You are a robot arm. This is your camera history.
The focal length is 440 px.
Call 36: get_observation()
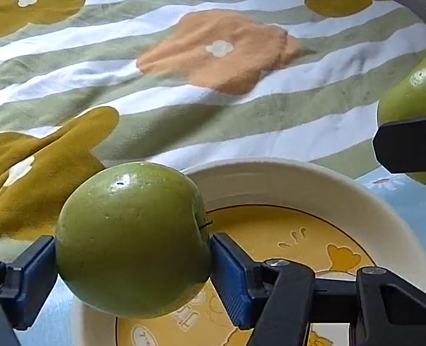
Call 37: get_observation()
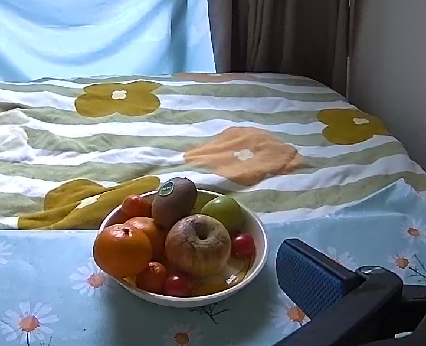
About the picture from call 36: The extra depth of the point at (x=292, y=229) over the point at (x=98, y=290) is 6 inches.
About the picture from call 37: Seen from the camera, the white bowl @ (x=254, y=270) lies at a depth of 19 inches.
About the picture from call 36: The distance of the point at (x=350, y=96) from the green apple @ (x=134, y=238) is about 24 inches.
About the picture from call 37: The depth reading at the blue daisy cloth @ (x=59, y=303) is 17 inches.
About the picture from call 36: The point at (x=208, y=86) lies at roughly 26 inches from the camera.
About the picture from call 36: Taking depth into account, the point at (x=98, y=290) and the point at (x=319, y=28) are 31 inches apart.
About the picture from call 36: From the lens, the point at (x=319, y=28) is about 32 inches away.
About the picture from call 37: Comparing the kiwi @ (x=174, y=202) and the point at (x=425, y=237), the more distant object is the point at (x=425, y=237).
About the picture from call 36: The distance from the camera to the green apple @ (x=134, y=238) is 5 inches.
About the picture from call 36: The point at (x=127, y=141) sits 23 inches from the camera.
